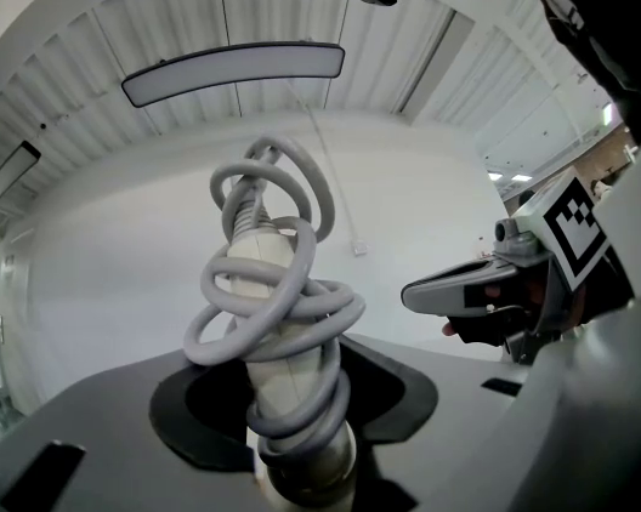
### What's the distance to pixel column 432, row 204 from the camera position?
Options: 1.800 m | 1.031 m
1.031 m

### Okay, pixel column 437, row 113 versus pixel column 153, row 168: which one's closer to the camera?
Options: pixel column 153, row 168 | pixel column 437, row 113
pixel column 153, row 168

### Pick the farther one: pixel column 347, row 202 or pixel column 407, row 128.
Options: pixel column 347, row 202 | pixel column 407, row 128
pixel column 407, row 128

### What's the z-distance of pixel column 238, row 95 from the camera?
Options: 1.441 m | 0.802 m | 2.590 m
0.802 m

